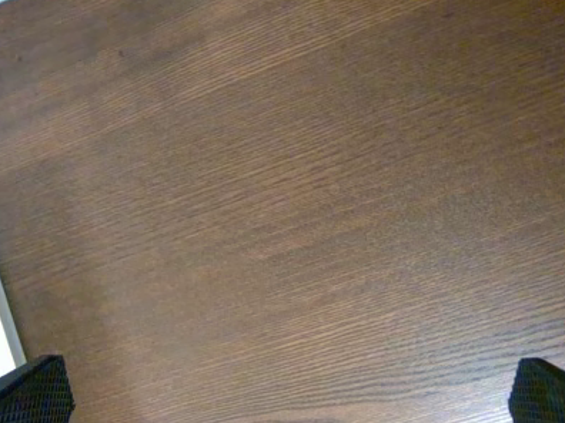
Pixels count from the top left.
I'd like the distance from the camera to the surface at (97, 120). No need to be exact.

38 cm

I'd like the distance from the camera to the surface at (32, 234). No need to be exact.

38 cm

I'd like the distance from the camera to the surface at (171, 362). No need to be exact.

36 cm

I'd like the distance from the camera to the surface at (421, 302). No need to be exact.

34 cm

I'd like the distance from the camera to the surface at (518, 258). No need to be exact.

33 cm

